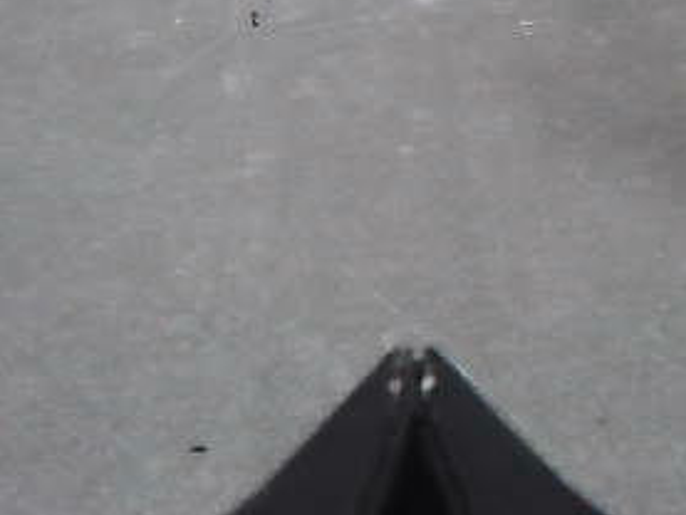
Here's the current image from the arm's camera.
Q: What's the camera's distance to the spot at pixel <125, 144>, in mm?
A: about 408 millimetres
Q: Depth to the spot at pixel <622, 429>, please. In mm, please.
A: about 286 millimetres
Q: Would you say the spot at pixel <471, 491> is behind the spot at pixel <273, 434>, depth-wise, from the camera's view? (Y/N)
A: N
